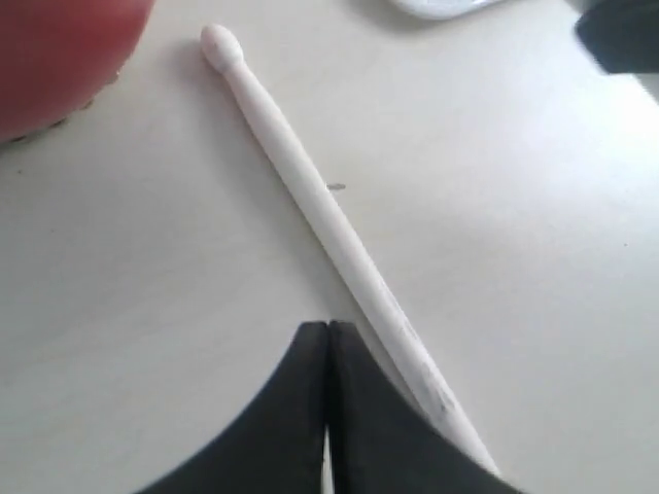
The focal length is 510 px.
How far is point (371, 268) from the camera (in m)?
0.208
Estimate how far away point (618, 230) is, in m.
0.251
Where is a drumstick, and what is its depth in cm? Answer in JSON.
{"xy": [335, 232], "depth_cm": 20.6}
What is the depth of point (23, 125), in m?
0.146
